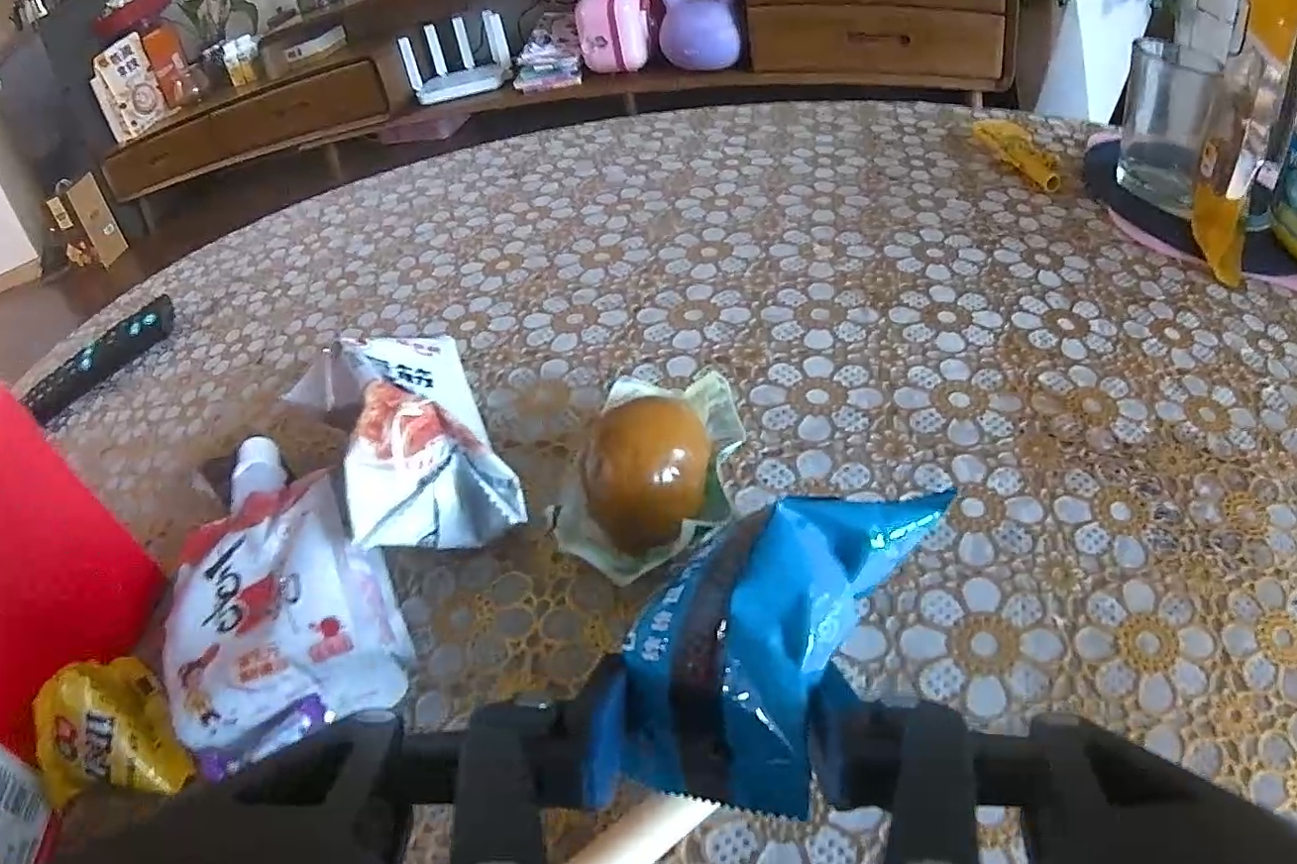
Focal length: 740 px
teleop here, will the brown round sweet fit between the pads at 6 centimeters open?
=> Yep.
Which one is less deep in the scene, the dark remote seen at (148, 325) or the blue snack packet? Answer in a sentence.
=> The blue snack packet is in front.
